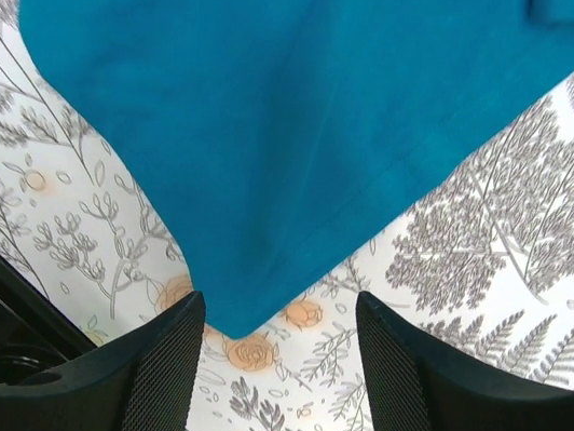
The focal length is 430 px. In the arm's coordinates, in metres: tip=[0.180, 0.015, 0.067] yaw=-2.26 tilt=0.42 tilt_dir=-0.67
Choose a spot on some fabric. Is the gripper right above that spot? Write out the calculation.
Fabric: at (279, 113)
Spot straight below the gripper: (280, 235)
Offset right in the picture ≈ 0.000 m
Offset up in the picture ≈ 0.055 m
Picture right, in the arm's axes = (cos(yaw), sin(yaw)) = (cos(-2.26), sin(-2.26)) = (-0.636, -0.772)
Picture up, in the arm's axes = (-sin(yaw), cos(yaw)) = (0.772, -0.636)
Move = offset right * picture right + offset up * picture up = 0.000 * (-0.636, -0.772) + 0.055 * (0.772, -0.636) = (0.042, -0.035) m
Goal = tip + move = (0.180, 0.015) + (0.042, -0.035) = (0.222, -0.020) m
Distance to move = sqrt(0.042^2 + (-0.035)^2) = 0.055 m
Lined up (within 0.02 m)? 0.055 >= 0.02, so no
